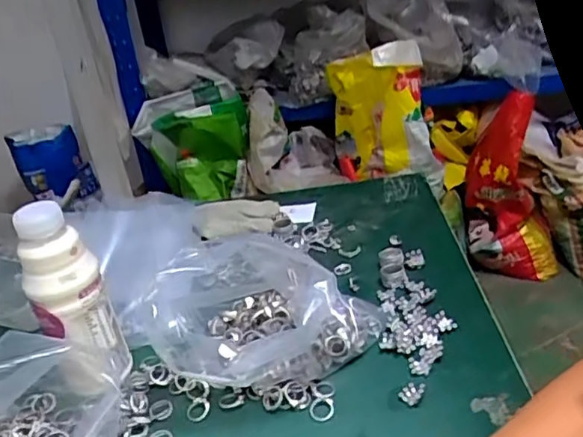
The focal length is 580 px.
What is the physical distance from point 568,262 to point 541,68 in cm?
59.1

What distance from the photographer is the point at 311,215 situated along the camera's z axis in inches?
34.36

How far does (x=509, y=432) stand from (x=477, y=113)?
65.44 inches

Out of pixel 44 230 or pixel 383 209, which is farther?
pixel 383 209

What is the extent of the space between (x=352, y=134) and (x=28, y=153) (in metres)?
1.084

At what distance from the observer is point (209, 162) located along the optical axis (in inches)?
67.79

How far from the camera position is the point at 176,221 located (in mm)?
758

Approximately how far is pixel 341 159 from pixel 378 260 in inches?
43.47

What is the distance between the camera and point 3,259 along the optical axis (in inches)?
31.41

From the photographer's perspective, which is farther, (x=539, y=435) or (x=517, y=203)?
(x=517, y=203)

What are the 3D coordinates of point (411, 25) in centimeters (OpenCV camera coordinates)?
(36.2, -57.8, 174.2)

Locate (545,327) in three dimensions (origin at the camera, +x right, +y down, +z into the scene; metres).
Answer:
(0.707, 0.303, 1.618)

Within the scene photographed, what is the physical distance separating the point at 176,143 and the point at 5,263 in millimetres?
1007

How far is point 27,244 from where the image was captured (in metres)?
0.500

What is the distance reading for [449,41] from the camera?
1794 millimetres

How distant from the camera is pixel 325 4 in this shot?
5.755ft

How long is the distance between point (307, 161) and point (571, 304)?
0.881 meters

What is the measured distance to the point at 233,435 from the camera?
506mm

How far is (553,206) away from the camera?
176.2 centimetres

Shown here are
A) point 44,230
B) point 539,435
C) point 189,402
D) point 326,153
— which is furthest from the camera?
point 326,153

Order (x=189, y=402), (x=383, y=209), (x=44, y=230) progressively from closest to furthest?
1. (x=44, y=230)
2. (x=189, y=402)
3. (x=383, y=209)

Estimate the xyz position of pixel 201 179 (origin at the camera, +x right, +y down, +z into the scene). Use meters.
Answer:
(-0.272, -0.117, 1.761)
